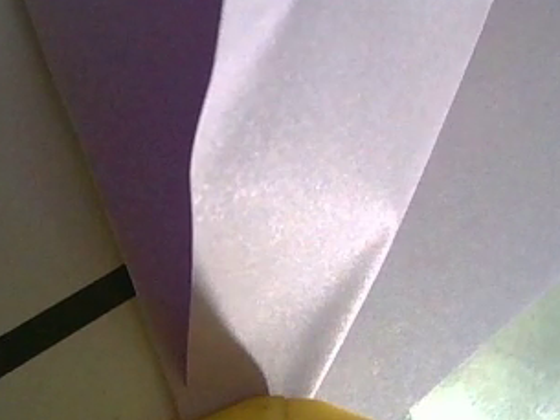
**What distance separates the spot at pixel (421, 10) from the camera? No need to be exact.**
Roughly 9 centimetres

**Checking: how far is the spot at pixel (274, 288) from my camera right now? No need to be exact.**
Roughly 9 centimetres

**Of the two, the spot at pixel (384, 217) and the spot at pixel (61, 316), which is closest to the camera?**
The spot at pixel (61, 316)

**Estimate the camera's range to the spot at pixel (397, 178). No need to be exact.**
Roughly 10 centimetres

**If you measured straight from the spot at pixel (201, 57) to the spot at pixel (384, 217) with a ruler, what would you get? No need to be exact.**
Roughly 4 centimetres

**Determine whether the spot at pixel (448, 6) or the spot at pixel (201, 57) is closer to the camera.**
The spot at pixel (201, 57)

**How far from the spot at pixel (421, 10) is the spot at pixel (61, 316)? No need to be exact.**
Roughly 6 centimetres

